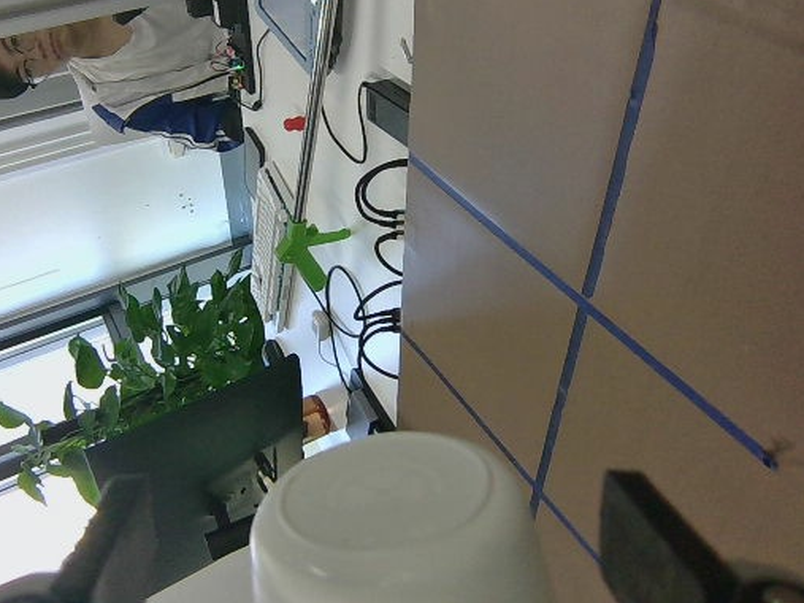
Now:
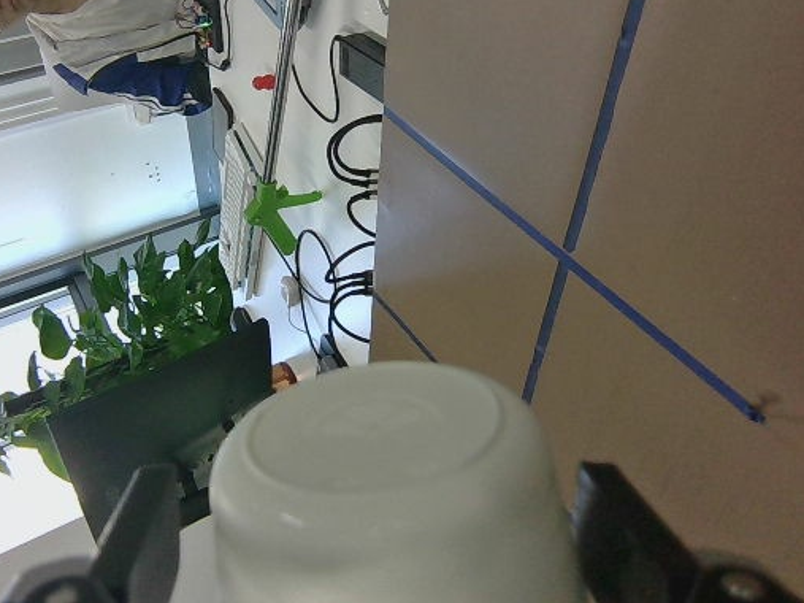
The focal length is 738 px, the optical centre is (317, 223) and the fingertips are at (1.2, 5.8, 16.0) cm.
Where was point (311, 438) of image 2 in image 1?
[331, 505]
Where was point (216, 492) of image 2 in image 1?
[256, 545]
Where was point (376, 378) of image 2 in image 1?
[389, 447]
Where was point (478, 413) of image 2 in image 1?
[470, 482]
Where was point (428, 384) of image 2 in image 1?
[432, 454]
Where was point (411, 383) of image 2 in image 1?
[418, 453]
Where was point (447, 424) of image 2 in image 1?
[446, 493]
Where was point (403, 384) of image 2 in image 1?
[411, 454]
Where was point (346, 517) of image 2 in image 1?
[359, 575]
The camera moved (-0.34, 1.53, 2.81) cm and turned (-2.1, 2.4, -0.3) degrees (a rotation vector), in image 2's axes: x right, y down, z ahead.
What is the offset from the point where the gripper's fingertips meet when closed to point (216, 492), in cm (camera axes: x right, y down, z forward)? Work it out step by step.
In image 1: (256, 545)
Lens distortion: small
Without the rotation = (256, 545) rotated by (2.1, -2.4, 0.3) degrees = (224, 514)
Parallax in y = 514 − 492 = 22 px
Pixels from centre = 514 − 223 = 291 px
Depth = (focal length × move down − pixels from centre × move ahead) ÷ parallax = (738 × 1.53 − 291 × 2.81) ÷ 22 = (1129.14 − 817.71) ÷ 22 = 311.43 ÷ 22 = 14.2 cm
Right of the camera = (x − centre x) × depth ÷ focal length = (216 − 317) × 14.2 ÷ 738 = -1.9 cm
Down from the camera = (y − centre y) × depth ÷ focal length = (492 − 223) × 14.2 ÷ 738 = 5.2 cm
From the fingertips = (right, down, depth) − fingertips = (-1.9, 5.2, 14.2) − (1.2, 5.8, 16.0) = (-3.1, -0.6, -1.8) cm
Between the fingers? maybe
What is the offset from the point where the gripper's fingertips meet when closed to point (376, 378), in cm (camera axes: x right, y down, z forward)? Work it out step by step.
In image 1: (389, 447)
Lens distortion: small
Without the rotation = (389, 447) rotated by (2.1, -2.4, 0.3) degrees = (356, 417)
Parallax in y = 417 − 378 = 39 px
Pixels from centre = 417 − 223 = 194 px
Depth = (focal length × move down − pixels from centre × move ahead) ÷ parallax = (738 × 1.53 − 194 × 2.81) ÷ 39 = (1129.14 − 545.14) ÷ 39 = 584 ÷ 39 = 15.0 cm
Right of the camera = (x − centre x) × depth ÷ focal length = (376 − 317) × 15.0 ÷ 738 = 1.2 cm
Down from the camera = (y − centre y) × depth ÷ focal length = (378 − 223) × 15.0 ÷ 738 = 3.2 cm
From the fingertips = (right, down, depth) − fingertips = (1.2, 3.2, 15.0) − (1.2, 5.8, 16.0) = (0.0, -2.6, -1.0) cm
Between the fingers? no
